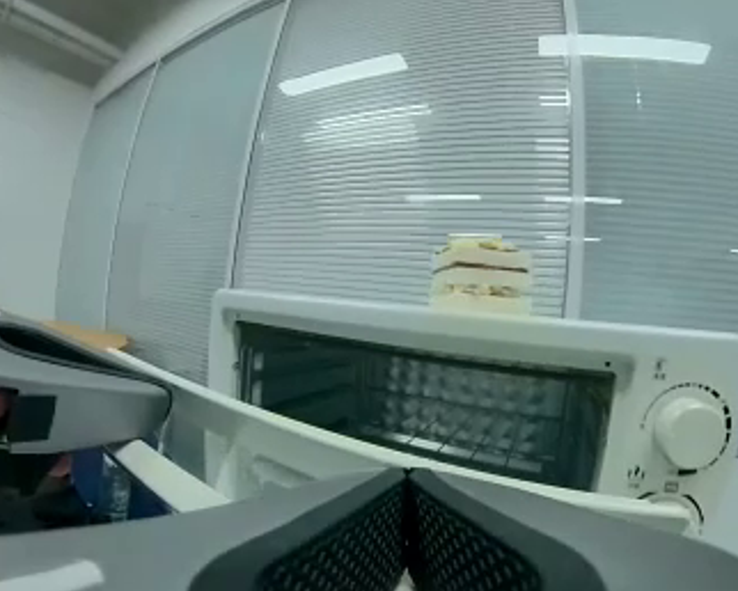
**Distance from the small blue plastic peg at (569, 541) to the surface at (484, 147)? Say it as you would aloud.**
not in view

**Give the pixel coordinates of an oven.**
(482, 383)

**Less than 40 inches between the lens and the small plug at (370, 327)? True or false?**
no small plug in view

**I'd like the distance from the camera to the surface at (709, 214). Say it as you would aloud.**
twenty-one inches

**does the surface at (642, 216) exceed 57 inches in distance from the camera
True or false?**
false

